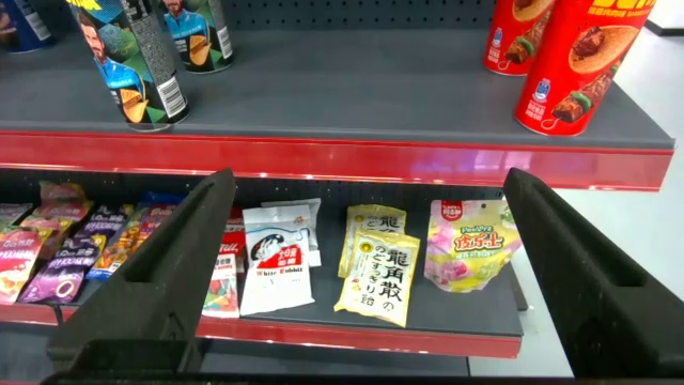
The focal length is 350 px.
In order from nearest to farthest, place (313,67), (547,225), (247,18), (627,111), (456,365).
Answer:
(547,225) < (627,111) < (313,67) < (247,18) < (456,365)

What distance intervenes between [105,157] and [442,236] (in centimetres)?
49.9

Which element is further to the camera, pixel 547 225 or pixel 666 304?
pixel 547 225

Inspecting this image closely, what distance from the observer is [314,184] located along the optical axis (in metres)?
0.819

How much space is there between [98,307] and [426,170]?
30.5 cm

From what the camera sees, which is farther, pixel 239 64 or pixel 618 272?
pixel 239 64

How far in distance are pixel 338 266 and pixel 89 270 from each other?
527 mm

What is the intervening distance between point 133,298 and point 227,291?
65.4cm

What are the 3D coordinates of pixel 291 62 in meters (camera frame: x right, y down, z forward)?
(-0.066, -0.175, 0.473)

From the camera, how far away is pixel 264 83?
42.8 centimetres

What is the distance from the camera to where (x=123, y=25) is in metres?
0.290

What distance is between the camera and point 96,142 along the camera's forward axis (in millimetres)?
364

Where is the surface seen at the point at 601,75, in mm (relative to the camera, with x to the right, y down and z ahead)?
(216, -98, 291)

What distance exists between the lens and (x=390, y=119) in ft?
1.182

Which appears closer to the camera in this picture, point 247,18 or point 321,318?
point 247,18

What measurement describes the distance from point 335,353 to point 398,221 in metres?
0.488

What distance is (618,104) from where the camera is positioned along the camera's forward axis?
0.369 m

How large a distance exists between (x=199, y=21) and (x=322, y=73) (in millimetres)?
157

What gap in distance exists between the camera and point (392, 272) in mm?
698

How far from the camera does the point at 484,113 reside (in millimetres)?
362

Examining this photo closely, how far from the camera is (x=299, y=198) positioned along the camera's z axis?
2.773 ft

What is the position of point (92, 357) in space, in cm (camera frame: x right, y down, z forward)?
(-4.4, 2.9, 6.2)

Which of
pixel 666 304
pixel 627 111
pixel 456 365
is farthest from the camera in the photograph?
pixel 456 365
